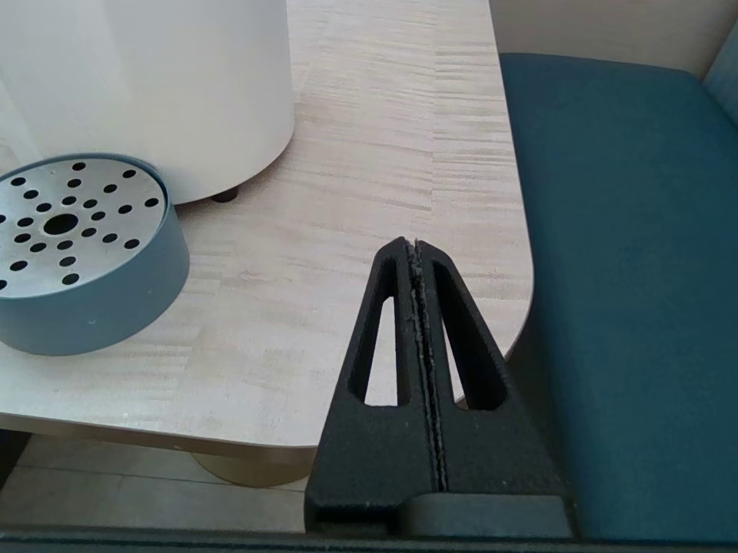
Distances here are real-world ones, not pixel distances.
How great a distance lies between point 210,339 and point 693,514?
47.5 centimetres

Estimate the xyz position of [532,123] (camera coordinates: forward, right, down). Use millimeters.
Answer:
(926, 305, -286)

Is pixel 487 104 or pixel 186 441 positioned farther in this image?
pixel 487 104

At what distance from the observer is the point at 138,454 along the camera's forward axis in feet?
3.295

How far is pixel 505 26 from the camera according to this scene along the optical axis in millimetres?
1212

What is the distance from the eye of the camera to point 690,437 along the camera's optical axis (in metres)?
0.514

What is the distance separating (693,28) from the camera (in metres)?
1.120

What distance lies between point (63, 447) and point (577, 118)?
1221 mm

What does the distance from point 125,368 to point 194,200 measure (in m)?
0.139

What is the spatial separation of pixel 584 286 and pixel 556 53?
2.710 ft

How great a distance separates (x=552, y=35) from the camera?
1203mm

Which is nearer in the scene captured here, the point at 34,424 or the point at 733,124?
the point at 34,424

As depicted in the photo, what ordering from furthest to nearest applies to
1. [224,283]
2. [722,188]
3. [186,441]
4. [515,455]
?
1. [722,188]
2. [224,283]
3. [186,441]
4. [515,455]

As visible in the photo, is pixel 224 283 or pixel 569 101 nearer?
pixel 224 283

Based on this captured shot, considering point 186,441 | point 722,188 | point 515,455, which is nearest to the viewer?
point 515,455

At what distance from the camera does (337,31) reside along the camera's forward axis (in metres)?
0.553

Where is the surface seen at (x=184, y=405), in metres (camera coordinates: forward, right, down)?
(0.247, -0.092, 0.065)

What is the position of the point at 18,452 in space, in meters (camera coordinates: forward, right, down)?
(0.994, -0.716, 0.359)

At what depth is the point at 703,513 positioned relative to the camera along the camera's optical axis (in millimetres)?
463

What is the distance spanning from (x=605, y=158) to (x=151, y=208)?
0.799 meters

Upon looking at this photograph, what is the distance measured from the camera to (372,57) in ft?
1.685

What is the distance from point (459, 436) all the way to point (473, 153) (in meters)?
0.360

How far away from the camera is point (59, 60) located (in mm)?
247
